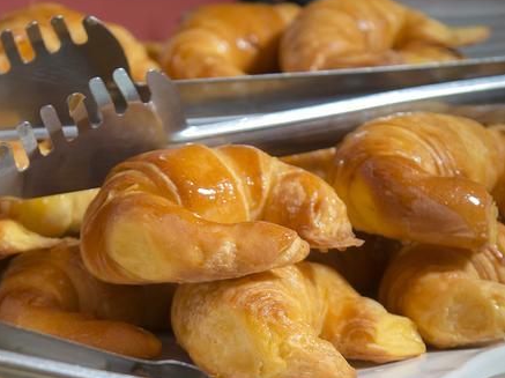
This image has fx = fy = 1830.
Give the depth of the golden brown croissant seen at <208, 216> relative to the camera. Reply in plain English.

The estimated depth of the golden brown croissant seen at <208, 216> from the camera is 0.687 m.

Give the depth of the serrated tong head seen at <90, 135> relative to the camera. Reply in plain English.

The estimated depth of the serrated tong head seen at <90, 135> from the camera is 0.727 m.

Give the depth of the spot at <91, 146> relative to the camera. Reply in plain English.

The estimated depth of the spot at <91, 146> from the camera is 0.728 m.

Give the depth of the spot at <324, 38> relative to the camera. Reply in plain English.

The estimated depth of the spot at <324, 38> from the camera is 0.870 m.

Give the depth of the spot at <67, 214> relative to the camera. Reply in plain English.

The estimated depth of the spot at <67, 214> from the camera is 0.749 m.

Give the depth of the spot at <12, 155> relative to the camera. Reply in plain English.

The estimated depth of the spot at <12, 155> from the camera is 0.712 m.

